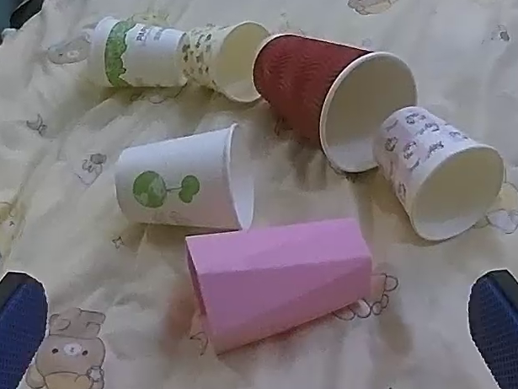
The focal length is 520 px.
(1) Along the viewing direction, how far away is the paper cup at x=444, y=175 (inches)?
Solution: 11in
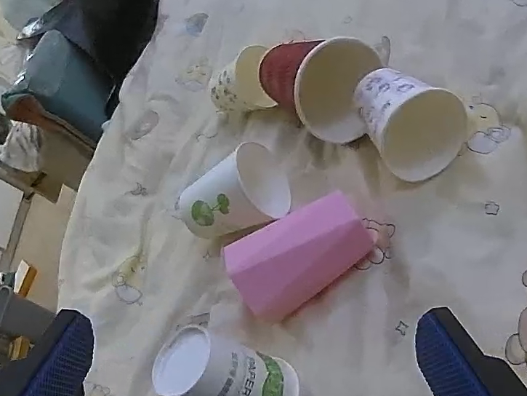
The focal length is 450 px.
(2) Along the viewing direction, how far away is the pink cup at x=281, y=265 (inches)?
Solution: 12in
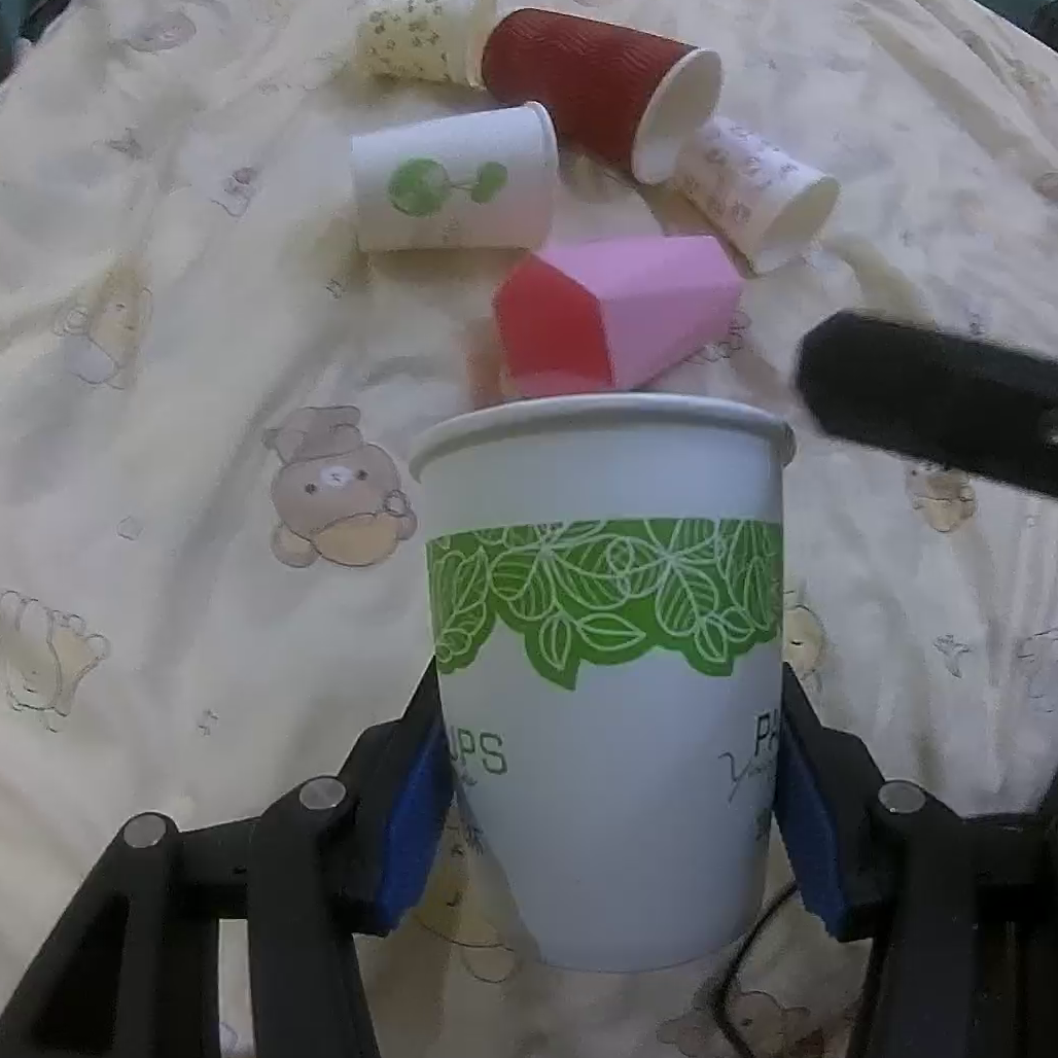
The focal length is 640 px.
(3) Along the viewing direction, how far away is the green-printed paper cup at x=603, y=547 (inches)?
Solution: 3in
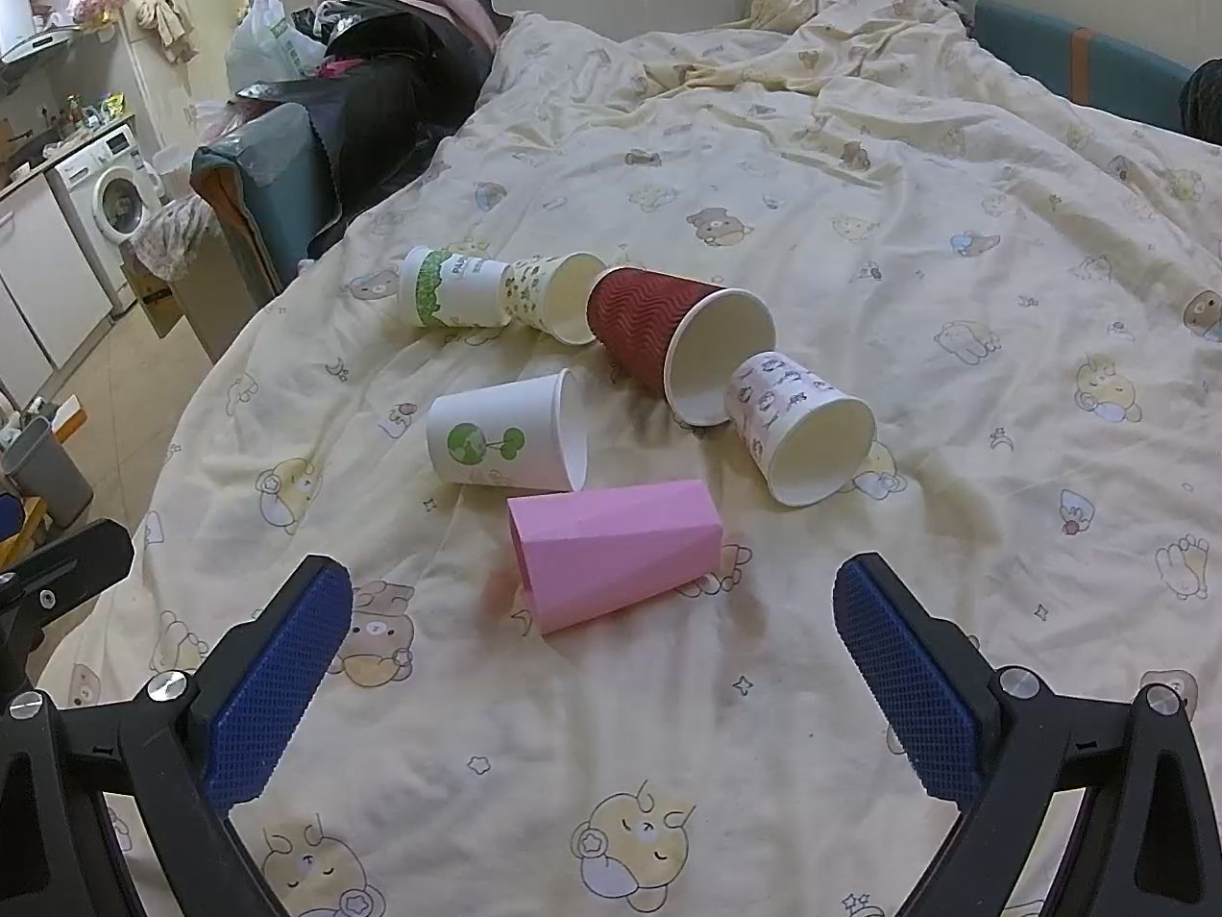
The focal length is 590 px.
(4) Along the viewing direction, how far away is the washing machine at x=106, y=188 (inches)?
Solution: 76in
